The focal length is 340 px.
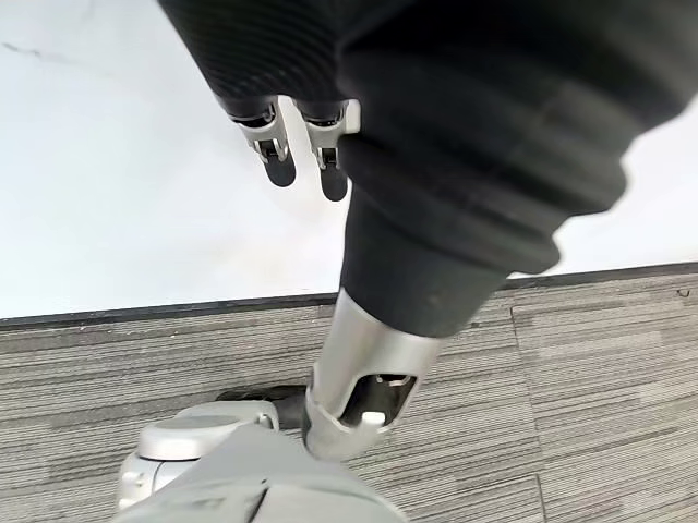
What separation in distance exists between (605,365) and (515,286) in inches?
10.12

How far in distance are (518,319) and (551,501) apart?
0.34 metres

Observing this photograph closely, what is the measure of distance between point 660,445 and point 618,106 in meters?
0.97

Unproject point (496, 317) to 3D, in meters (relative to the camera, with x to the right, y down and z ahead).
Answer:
(0.283, 0.075, 0.684)

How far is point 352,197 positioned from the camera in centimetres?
6.6

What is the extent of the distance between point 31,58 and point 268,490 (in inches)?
9.79

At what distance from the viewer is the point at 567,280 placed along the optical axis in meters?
0.74

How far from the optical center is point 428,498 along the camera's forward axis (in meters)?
0.58

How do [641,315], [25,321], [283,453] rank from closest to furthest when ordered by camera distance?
1. [283,453]
2. [25,321]
3. [641,315]

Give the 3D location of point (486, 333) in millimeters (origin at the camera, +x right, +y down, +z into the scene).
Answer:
(258, 106, 671)

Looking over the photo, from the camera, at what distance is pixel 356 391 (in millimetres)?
82

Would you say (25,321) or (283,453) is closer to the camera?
(283,453)

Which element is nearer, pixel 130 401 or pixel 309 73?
pixel 309 73

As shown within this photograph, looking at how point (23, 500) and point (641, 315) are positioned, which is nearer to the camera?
point (23, 500)

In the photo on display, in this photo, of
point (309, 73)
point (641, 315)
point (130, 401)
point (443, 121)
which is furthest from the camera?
point (641, 315)

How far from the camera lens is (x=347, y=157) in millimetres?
63

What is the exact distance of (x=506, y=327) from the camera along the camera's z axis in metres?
0.68

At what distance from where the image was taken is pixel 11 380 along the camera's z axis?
0.49 meters

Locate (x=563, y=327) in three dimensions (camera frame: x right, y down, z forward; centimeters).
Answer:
(43.2, 9.9, 71.2)

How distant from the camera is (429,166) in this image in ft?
0.18

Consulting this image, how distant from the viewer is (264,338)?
581mm

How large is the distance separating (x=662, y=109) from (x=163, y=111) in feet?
0.79

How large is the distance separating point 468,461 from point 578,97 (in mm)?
686
